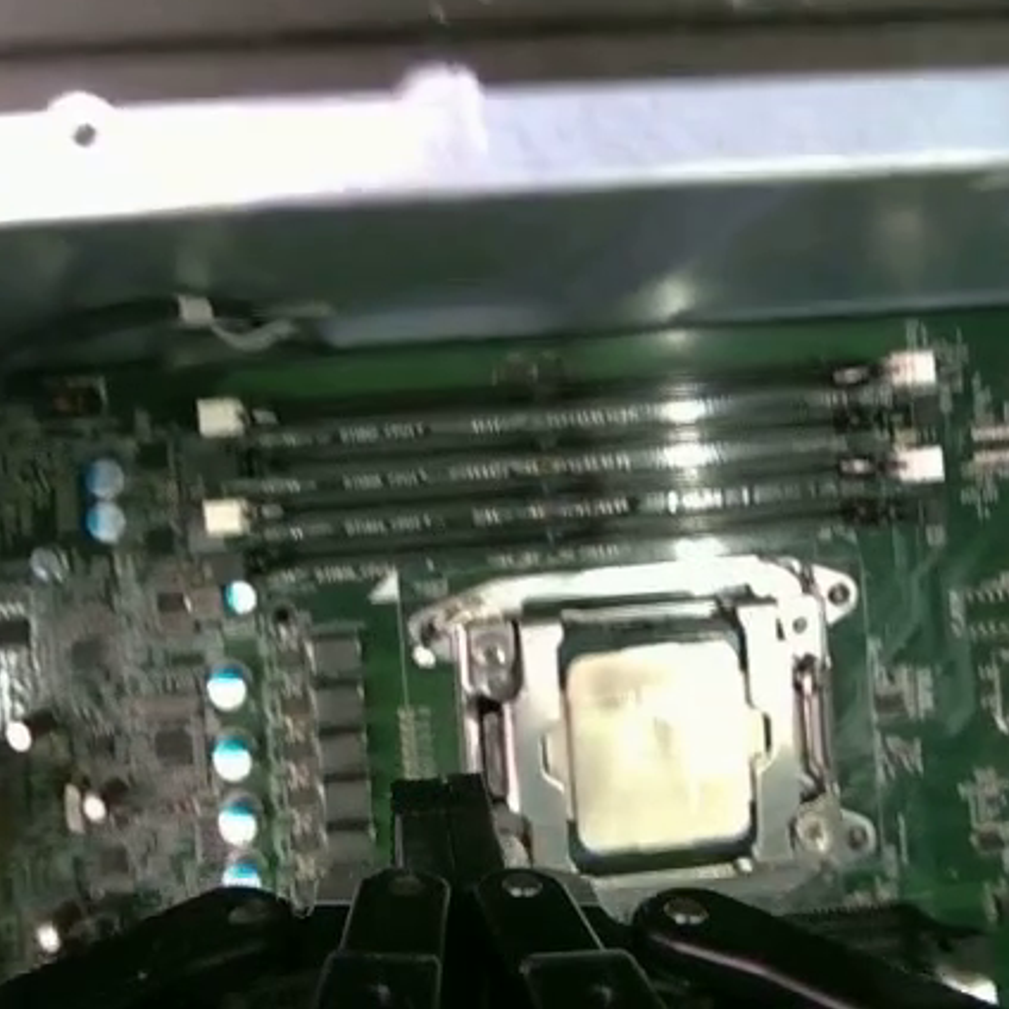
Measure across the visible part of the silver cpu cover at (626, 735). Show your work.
Real size ≈ 8.2 cm
Endpoints: (464, 750), (829, 717)
Size in pixels = √((829 − 464)² + (750 − 717)²) = 366 px
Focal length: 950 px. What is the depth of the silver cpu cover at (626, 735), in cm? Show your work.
Distance = focal length × real size / size in pixels = 950 × 8.2 / 366 = 21.3 cm
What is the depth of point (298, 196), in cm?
6.2
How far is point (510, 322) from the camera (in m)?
0.194
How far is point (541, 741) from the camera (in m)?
0.205
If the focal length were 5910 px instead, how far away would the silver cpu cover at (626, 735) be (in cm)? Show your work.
Distance = focal length × real size / size in pixels = 5910 × 8.2 / 366 = 132.4 cm
